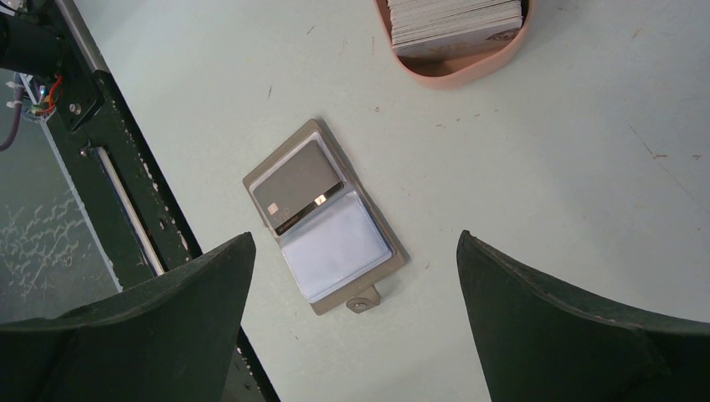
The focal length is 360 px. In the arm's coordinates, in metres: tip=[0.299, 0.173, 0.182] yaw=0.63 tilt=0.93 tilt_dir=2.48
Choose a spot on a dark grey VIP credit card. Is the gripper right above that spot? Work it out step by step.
Dark grey VIP credit card: at (304, 182)
Going straight down, the gripper lands at: (425, 219)
Gap right in the image ≈ -0.111 m
Gap up in the image ≈ 0.033 m
Image right, in the arm's axes = (cos(yaw), sin(yaw)) = (cos(0.63), sin(0.63)) = (0.808, 0.589)
Image up, in the arm's axes = (-sin(yaw), cos(yaw)) = (-0.589, 0.808)
Move = gap right × image right + gap up × image up = -0.111 × (0.808, 0.589) + 0.033 × (-0.589, 0.808) = (-0.109, -0.039) m
Target = tip + move = (0.299, 0.173) + (-0.109, -0.039) = (0.190, 0.134) m
Length of the move = √((-0.109)² + (-0.039)²) = 0.116 m
Lined up (within 0.02 m)? 0.116 ≥ 0.02, so no
